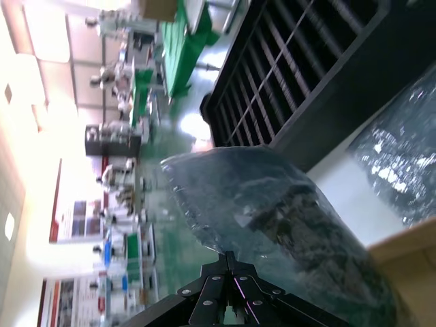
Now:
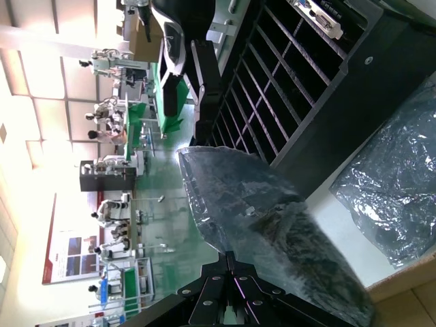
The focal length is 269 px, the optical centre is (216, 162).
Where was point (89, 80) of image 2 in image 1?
[95, 42]
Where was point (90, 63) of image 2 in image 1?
[96, 23]
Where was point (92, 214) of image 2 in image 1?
[96, 179]
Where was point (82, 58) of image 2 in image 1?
[89, 16]
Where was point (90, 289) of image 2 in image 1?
[94, 249]
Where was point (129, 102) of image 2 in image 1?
[136, 67]
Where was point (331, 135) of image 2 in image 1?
[356, 90]
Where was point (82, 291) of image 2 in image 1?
[86, 251]
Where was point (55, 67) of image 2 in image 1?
[60, 26]
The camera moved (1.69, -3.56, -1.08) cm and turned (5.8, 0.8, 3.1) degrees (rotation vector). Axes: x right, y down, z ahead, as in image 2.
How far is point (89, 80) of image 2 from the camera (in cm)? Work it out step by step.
Match in image 1: (95, 42)
Lens distortion: small
Without the rotation = (95, 42) rotated by (-5.8, -0.8, -3.1) degrees = (90, 79)
Disparity in x = 90 − 89 = 1 px, too small to triangulate
Depth by eye ≈ 701.7 cm
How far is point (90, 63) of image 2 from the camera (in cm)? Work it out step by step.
Match in image 1: (96, 23)
Lens distortion: small
Without the rotation = (96, 23) rotated by (-5.8, -0.8, -3.1) degrees = (91, 62)
Disparity in x = 91 − 90 = 1 px, too small to triangulate
Depth by eye ≈ 509.0 cm
